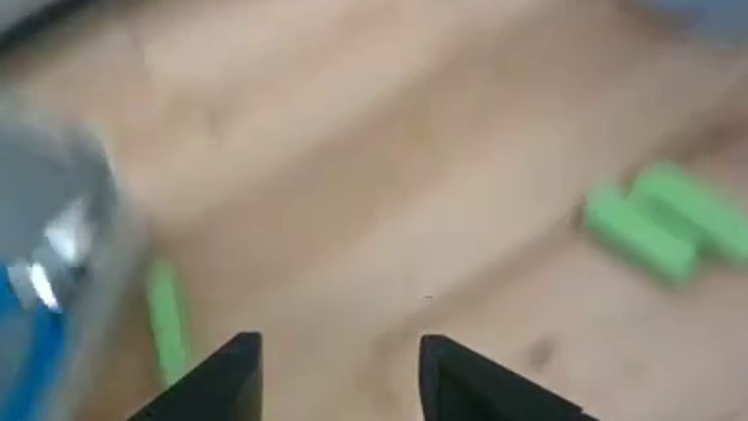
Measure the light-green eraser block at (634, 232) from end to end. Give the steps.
Physical size ≈ 5.8 cm
Endpoints: (588, 198), (691, 274)
Apparent size = sqrt((691 - 588)^2 + (274 - 198)^2) = 128 px
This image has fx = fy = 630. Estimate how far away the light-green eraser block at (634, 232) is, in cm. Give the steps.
Distance from the camera = focal length * physical size / apparent size = 630 * 5.8 / 128 = 28.5 cm
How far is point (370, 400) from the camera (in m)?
0.302
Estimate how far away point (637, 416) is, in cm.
29.3
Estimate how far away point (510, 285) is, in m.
0.308
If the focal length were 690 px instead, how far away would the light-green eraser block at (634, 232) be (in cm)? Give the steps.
Distance from the camera = focal length * physical size / apparent size = 690 * 5.8 / 128 = 31.3 cm
